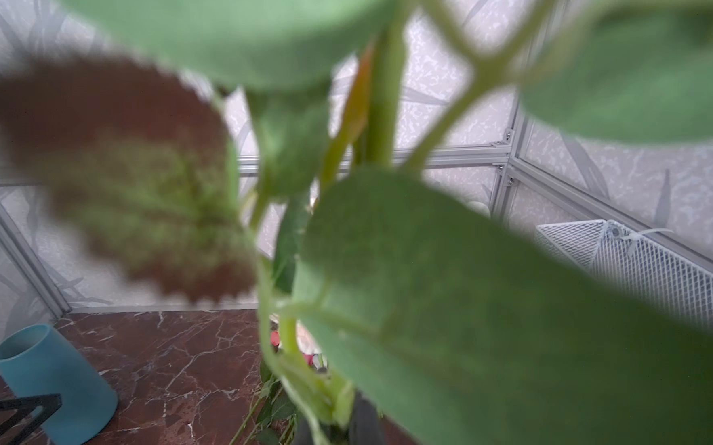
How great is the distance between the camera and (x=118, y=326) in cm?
68.3

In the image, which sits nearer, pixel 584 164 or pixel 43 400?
pixel 43 400

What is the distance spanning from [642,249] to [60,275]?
122.7 cm

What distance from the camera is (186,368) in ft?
1.940

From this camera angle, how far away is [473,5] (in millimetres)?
496

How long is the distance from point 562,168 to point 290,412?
63.7 centimetres

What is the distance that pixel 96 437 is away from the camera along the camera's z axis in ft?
1.548

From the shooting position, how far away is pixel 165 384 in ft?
1.836

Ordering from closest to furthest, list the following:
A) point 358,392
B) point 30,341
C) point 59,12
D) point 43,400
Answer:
point 358,392
point 43,400
point 30,341
point 59,12

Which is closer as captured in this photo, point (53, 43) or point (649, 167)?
point (649, 167)

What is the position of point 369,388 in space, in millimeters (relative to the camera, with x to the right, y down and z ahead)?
(3, 37, 65)

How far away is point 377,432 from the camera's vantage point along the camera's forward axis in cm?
6.5

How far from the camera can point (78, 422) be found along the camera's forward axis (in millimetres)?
444

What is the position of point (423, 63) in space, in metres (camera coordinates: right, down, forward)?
(0.125, -0.285, 0.533)

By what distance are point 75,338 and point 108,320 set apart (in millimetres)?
74

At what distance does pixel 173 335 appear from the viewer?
2.184 feet

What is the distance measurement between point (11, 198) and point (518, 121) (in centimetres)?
116.4

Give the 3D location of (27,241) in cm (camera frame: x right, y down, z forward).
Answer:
(-86.7, 4.5, 64.8)

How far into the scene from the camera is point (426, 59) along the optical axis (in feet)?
1.744

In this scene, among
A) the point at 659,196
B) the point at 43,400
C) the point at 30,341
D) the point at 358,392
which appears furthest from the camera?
the point at 30,341

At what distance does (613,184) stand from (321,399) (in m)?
0.512

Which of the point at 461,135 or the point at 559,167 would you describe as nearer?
the point at 559,167

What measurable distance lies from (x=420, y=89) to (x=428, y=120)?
0.199 ft
